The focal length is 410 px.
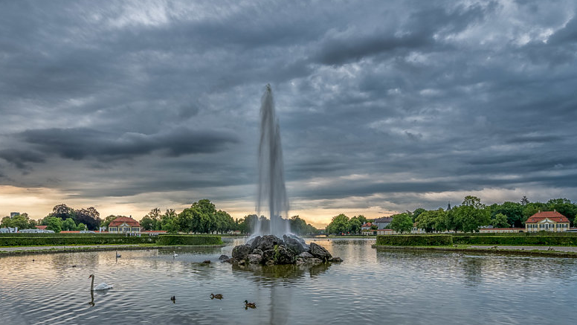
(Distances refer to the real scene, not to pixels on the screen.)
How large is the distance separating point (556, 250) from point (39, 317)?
6168 cm

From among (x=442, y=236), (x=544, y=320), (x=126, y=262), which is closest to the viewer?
(x=544, y=320)

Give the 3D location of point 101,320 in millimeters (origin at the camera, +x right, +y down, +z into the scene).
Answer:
(-8952, 7553, 19521)

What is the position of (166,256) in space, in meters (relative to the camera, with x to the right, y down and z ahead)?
(-17.27, 13.25, 57.56)

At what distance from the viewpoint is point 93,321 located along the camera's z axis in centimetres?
1922

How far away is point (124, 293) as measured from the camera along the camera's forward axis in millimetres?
26672

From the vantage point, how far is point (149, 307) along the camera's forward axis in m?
22.5

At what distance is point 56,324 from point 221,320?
24.3 ft

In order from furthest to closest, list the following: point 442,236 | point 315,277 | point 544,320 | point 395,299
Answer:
point 442,236
point 315,277
point 395,299
point 544,320

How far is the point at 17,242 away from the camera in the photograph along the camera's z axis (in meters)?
68.8

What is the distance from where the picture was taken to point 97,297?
24991 mm

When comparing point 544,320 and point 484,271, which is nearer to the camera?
point 544,320

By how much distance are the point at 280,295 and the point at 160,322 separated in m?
9.18

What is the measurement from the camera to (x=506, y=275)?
117ft

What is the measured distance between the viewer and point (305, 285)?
30.9 m

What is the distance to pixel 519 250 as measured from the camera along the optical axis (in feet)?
193

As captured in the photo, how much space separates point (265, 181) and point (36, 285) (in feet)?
95.5

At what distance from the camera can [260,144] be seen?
5524 centimetres

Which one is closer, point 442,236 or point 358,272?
point 358,272

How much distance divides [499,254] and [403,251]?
1628cm

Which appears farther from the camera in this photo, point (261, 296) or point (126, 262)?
point (126, 262)

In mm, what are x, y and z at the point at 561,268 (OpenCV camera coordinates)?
(26152, 10157, 40429)

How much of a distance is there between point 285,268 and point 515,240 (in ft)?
165
